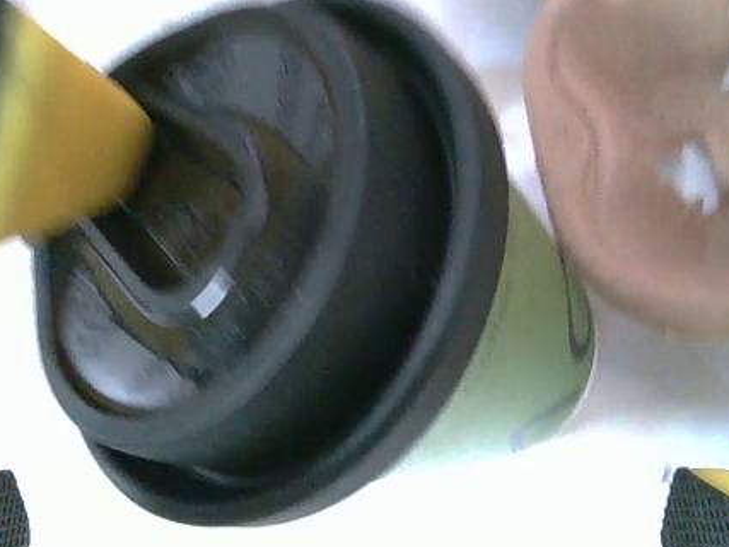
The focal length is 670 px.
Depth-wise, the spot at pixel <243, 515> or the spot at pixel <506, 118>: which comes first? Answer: The spot at pixel <243, 515> is closer to the camera.
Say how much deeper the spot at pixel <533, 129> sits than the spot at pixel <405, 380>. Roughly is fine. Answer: Approximately 7 cm.
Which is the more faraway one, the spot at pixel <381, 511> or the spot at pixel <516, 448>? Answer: The spot at pixel <381, 511> is deeper.
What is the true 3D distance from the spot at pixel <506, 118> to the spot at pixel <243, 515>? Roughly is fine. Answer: Looks like 16 cm.
